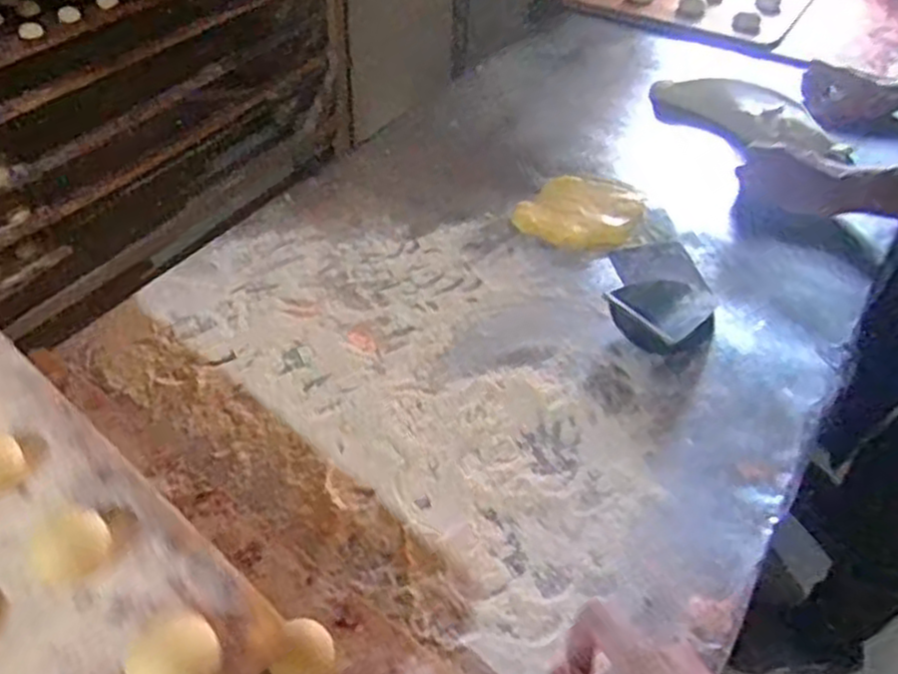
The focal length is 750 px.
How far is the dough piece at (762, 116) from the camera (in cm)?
105.2
